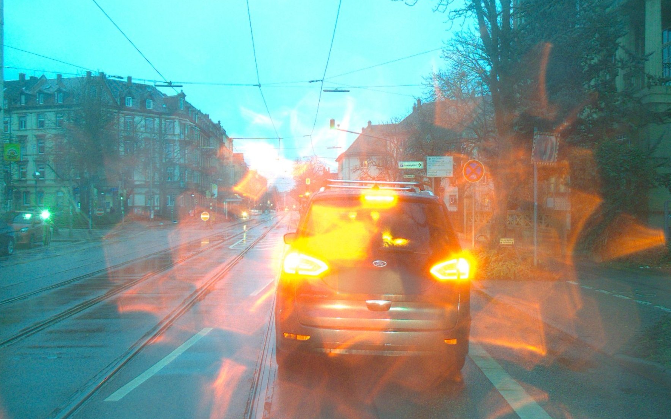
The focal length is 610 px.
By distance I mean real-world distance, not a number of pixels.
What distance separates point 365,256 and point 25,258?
2527 centimetres

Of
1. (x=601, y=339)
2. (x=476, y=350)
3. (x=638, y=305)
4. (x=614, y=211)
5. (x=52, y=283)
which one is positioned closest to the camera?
(x=476, y=350)

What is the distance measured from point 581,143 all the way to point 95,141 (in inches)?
1857

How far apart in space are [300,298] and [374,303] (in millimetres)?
645

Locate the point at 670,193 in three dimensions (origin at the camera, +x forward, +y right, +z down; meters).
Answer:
(21.47, 11.93, -0.53)

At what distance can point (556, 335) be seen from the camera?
8.04 m

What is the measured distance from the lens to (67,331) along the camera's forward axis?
26.1ft

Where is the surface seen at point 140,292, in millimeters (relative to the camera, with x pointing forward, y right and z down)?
(11395, -3611, 1471)

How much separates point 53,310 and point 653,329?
8.67 metres

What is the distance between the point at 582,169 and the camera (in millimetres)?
16532

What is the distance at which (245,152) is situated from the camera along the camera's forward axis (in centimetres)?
4722

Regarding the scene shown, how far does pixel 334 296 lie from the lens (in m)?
5.16

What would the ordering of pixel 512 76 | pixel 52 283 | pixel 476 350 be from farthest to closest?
1. pixel 512 76
2. pixel 52 283
3. pixel 476 350

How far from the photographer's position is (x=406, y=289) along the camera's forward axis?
5134 mm

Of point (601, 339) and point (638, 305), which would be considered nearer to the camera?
point (601, 339)

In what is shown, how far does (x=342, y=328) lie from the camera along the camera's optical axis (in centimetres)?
512

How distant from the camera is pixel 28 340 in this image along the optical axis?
24.4ft

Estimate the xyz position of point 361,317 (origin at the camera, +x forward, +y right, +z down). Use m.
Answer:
(5.08, 0.22, 0.86)

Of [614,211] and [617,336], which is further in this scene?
[614,211]

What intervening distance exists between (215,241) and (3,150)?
1558cm

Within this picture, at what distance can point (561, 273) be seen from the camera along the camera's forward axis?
1450cm

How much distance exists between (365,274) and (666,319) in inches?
226

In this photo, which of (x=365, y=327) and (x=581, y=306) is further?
(x=581, y=306)
